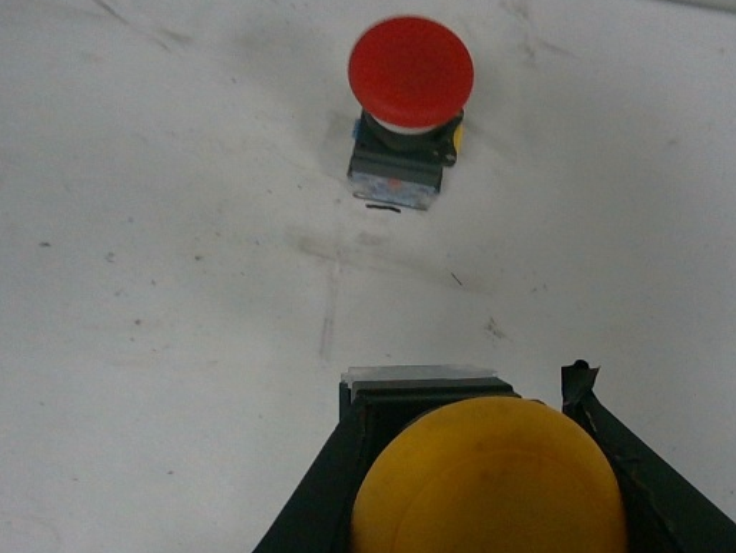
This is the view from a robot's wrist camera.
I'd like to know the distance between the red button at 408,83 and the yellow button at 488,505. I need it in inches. About 5 inches.
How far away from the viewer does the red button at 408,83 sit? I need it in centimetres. About 17 centimetres.
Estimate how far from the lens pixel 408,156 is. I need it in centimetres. About 20 centimetres.
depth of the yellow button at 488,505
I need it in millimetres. About 69 millimetres.
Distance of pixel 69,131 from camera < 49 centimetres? Yes.
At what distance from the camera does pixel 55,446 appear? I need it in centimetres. About 21 centimetres.
